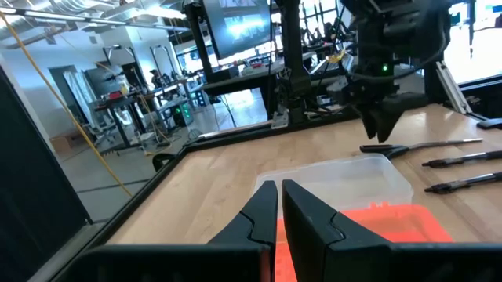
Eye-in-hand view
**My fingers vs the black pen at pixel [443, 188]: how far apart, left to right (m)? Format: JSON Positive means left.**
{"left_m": -0.256}

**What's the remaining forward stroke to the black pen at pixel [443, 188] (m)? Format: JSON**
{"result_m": 0.214}

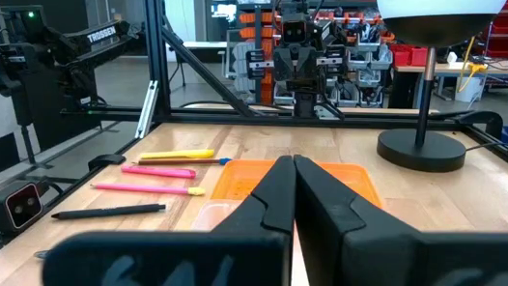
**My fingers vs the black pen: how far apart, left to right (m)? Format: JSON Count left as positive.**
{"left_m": 0.177}

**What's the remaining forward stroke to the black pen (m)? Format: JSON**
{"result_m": 0.253}

